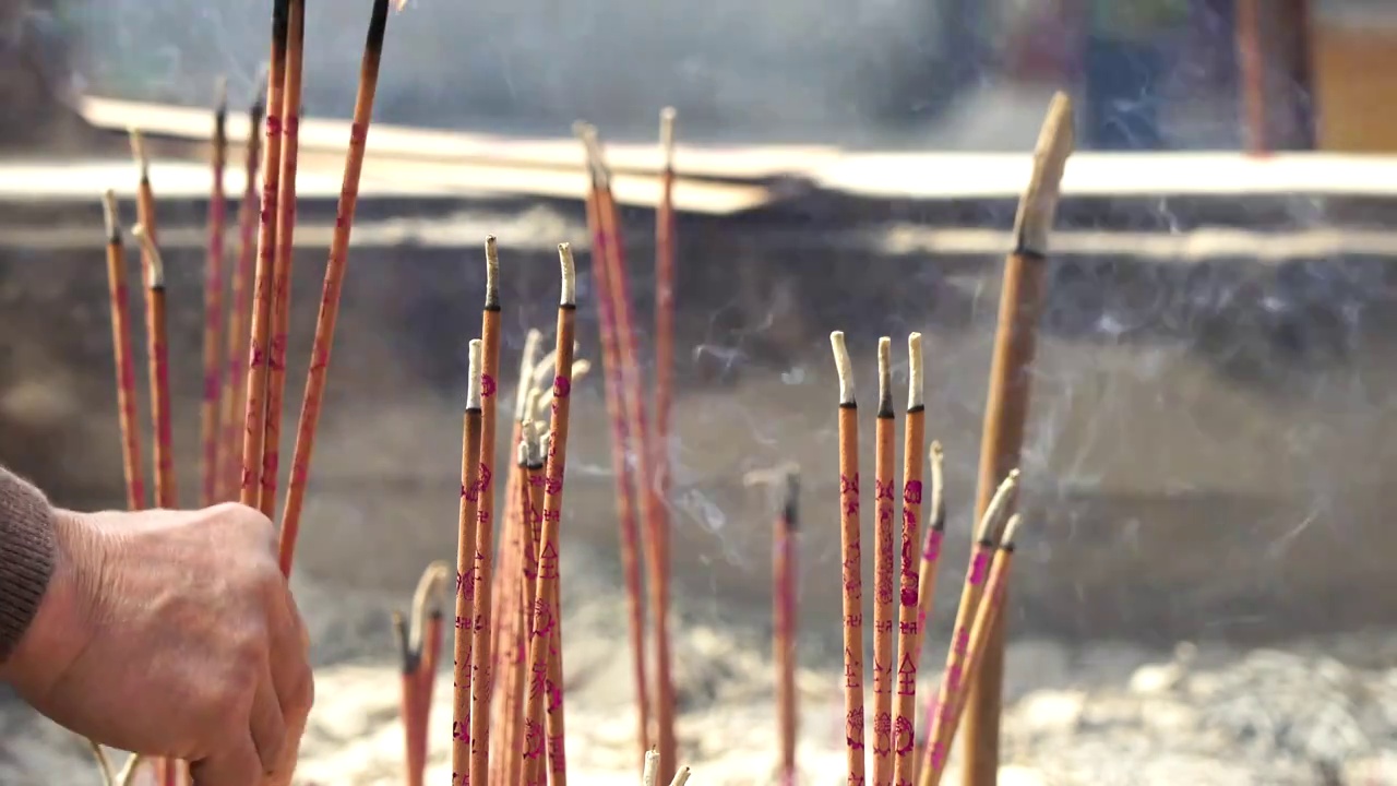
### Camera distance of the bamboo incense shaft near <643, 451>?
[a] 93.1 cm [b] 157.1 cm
a

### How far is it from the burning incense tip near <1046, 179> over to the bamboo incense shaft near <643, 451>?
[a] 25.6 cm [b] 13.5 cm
a

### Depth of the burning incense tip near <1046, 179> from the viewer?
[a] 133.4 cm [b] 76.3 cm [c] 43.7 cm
b

